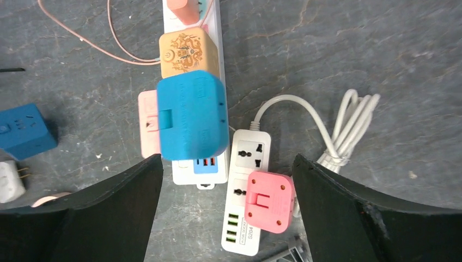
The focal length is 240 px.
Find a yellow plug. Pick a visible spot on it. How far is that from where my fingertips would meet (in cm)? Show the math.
Where the fingertips would meet: pixel (227, 158), depth ≈ 15.0 cm
Yellow plug: pixel (187, 46), depth ≈ 26.0 cm
Ahead = object depth - fingertip depth = 26.0 - 15.0 = 11.0 cm
Right of the fingertips ≈ -4.6 cm
Down from the fingertips ≈ -11.1 cm
Distance = sqrt(ahead^2 + right^2 + down^2) = sqrt(11.0^2 + (-4.6)^2 + (-11.1)^2) = 16.3 cm
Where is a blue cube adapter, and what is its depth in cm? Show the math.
Location: (191, 97)
Edge pixels: (189, 72), (196, 158)
Apparent size = sqrt((196 - 189)^2 + (158 - 72)^2) = 86 px
True size ≈ 6.4 cm
Depth = focal length * true size / apparent size = 240 * 6.4 / 86 = 17.9 cm
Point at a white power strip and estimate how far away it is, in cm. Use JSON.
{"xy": [250, 141], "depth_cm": 30.0}
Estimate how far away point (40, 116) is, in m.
0.360
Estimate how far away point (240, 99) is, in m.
0.336
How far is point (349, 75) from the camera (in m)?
0.306
